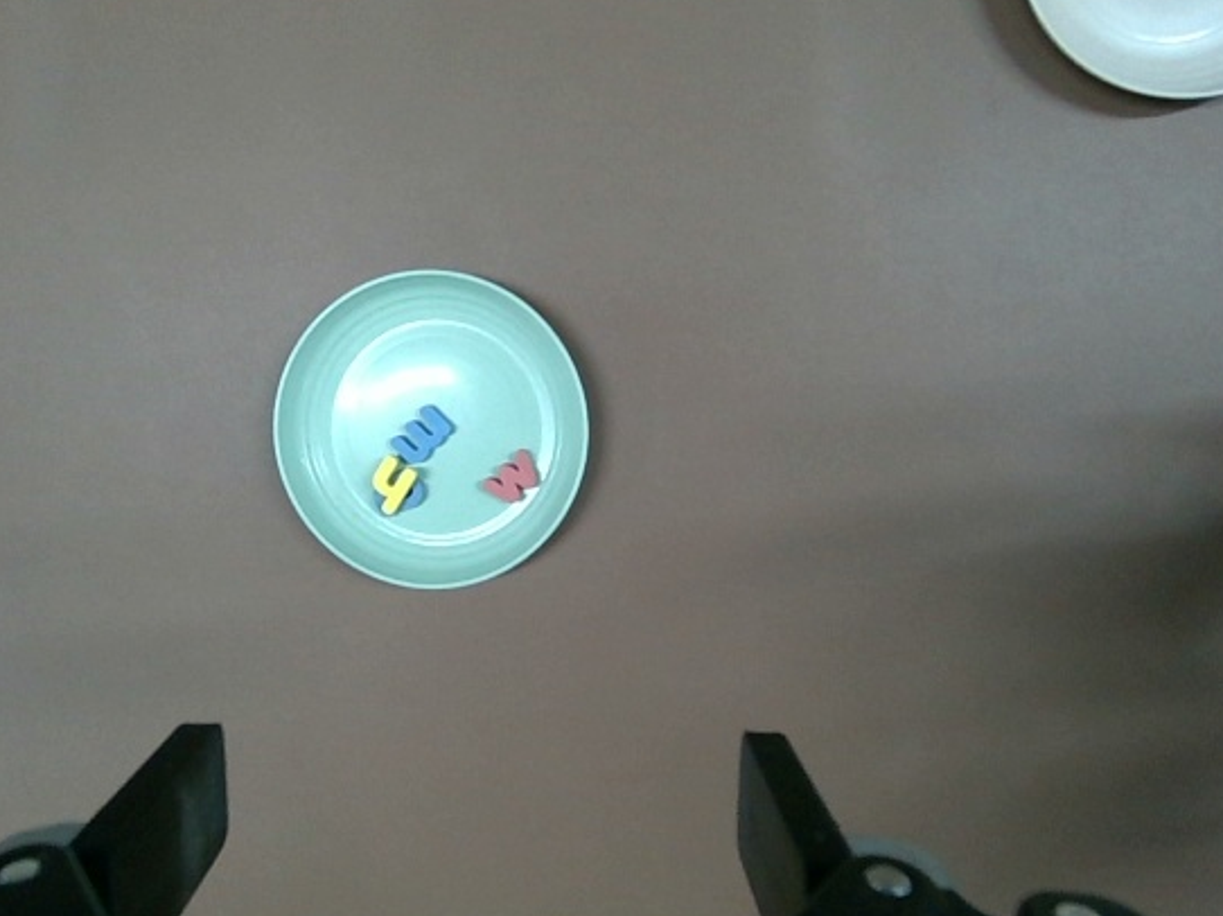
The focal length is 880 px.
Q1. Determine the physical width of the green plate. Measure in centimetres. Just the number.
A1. 20.0

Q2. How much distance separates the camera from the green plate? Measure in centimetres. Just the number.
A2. 56.0

